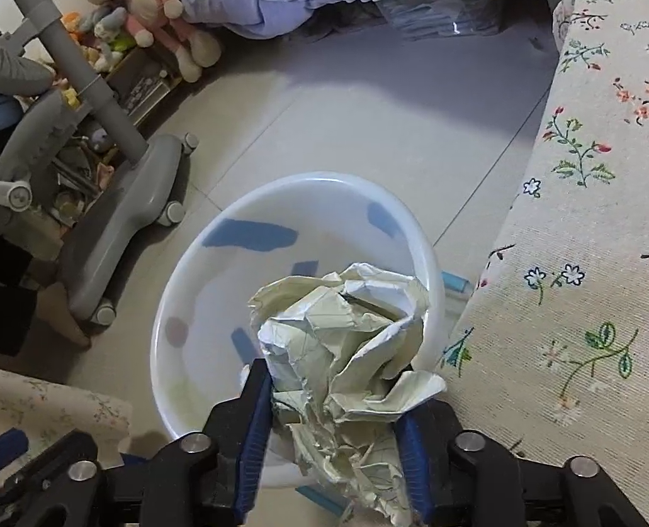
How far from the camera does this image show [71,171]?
124.4cm

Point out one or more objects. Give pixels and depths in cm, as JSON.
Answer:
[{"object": "crumpled paper ball", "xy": [346, 326], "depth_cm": 10.3}]

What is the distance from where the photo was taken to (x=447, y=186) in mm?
571

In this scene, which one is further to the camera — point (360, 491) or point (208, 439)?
point (360, 491)

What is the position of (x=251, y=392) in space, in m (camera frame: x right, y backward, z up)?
(-0.020, -0.099, -0.034)

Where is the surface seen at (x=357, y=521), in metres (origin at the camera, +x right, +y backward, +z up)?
(0.012, -0.123, -0.097)

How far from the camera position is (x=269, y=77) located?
3.600 ft

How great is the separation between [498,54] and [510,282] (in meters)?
0.737

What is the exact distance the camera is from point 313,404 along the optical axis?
10.0 cm

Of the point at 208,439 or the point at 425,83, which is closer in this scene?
the point at 208,439

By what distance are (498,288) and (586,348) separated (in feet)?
0.142

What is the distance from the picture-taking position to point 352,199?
23.0 centimetres

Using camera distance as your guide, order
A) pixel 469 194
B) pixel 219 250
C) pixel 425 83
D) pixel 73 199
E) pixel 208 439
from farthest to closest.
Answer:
pixel 73 199, pixel 425 83, pixel 469 194, pixel 219 250, pixel 208 439

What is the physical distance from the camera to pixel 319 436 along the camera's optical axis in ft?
0.332

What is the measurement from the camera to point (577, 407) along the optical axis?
0.329 ft

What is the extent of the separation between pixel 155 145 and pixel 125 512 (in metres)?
1.086

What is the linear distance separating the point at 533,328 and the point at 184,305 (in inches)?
8.65

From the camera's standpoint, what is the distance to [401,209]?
0.639ft
